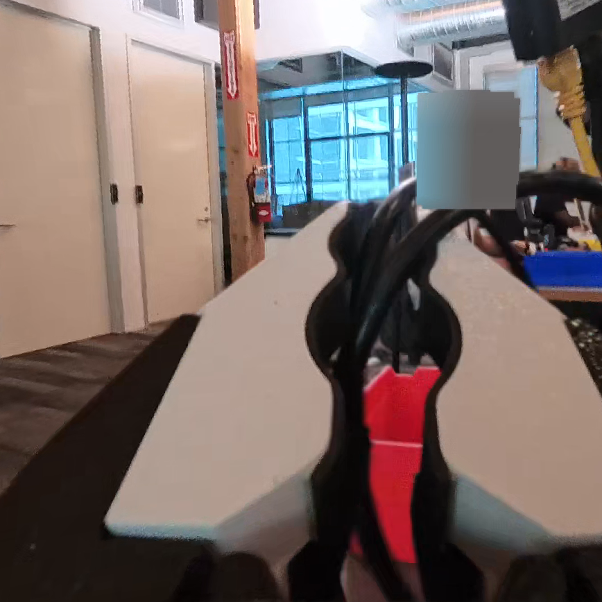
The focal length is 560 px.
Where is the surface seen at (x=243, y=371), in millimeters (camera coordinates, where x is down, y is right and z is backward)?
(10, -8, -87)

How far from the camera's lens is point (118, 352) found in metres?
4.15

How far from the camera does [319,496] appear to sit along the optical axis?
7.2 cm

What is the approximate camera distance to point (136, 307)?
491.2 cm

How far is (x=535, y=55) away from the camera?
0.663ft

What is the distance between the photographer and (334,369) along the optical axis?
4.44 inches

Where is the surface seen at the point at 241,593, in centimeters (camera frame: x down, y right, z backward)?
(3.0, -0.5, -6.0)

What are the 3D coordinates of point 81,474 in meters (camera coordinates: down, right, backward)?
(0.021, -0.026, -0.076)

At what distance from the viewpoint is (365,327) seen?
0.369 feet

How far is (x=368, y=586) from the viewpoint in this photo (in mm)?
427

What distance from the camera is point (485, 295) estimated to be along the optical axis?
0.318ft

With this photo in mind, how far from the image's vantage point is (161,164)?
16.671ft
